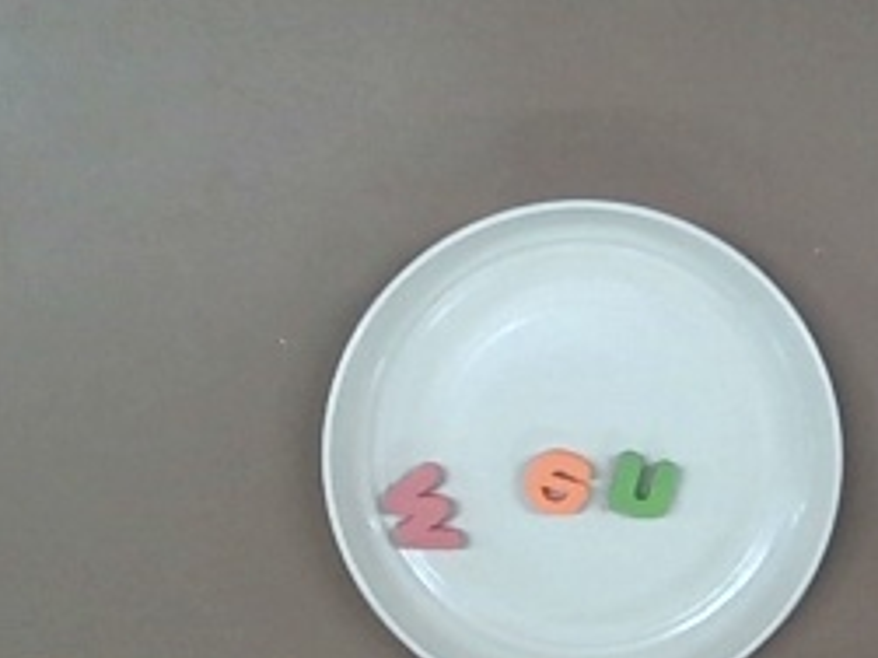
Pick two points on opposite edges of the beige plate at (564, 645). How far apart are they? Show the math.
Physical size ~ 20.0 cm
Edges: (323, 456), (844, 456)
Size in the image = 844 - 323 = 521 px
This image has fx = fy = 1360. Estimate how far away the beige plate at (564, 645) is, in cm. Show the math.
Depth = focal length * physical size / size in the image = 1360 * 20.0 / 521 = 52.2 cm
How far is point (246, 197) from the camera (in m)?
0.53
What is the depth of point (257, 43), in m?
0.52
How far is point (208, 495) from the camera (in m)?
0.55
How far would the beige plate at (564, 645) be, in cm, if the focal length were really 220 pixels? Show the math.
Depth = focal length * physical size / size in the image = 220 * 20.0 / 521 = 8.4 cm
